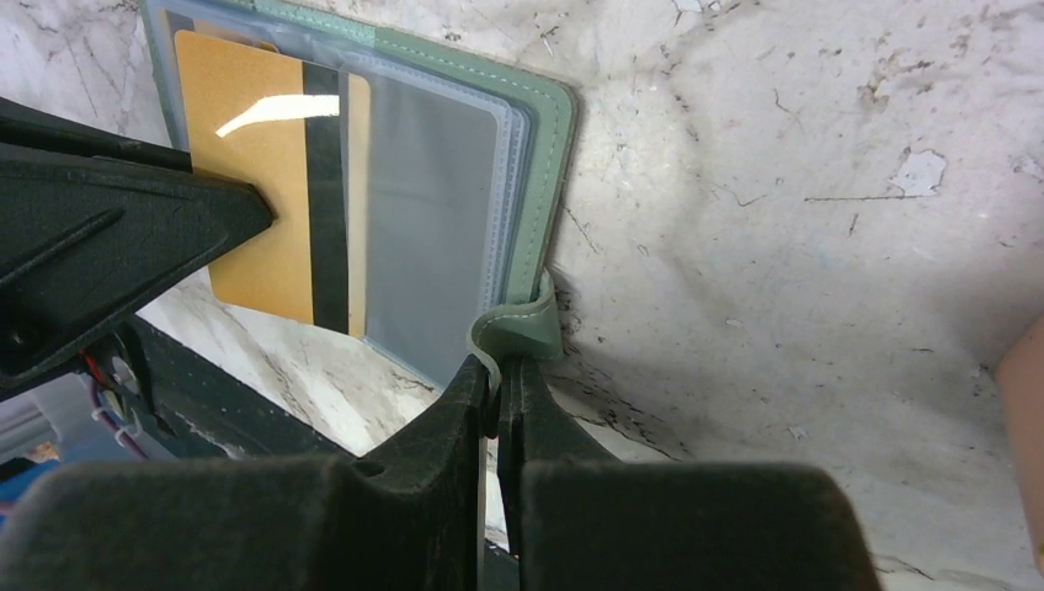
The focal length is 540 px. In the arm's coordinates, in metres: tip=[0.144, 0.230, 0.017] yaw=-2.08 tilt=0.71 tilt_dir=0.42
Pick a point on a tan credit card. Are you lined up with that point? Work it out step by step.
Tan credit card: pixel (277, 110)
Going straight down, the gripper lands at: (516, 352)
Offset right in the image ≈ -0.063 m
Offset up in the image ≈ 0.064 m
Image right, in the arm's axes = (cos(yaw), sin(yaw)) = (cos(-2.08), sin(-2.08)) = (-0.487, -0.873)
Image up, in the arm's axes = (-sin(yaw), cos(yaw)) = (0.873, -0.487)
Move = offset right × image right + offset up × image up = -0.063 × (-0.487, -0.873) + 0.064 × (0.873, -0.487) = (0.087, 0.024) m
New position = tip + move = (0.144, 0.230) + (0.087, 0.024) = (0.231, 0.254) m
Length of the move = √(0.087² + 0.024²) = 0.090 m
Lined up (within 0.02 m)? 0.090 ≥ 0.02, so no
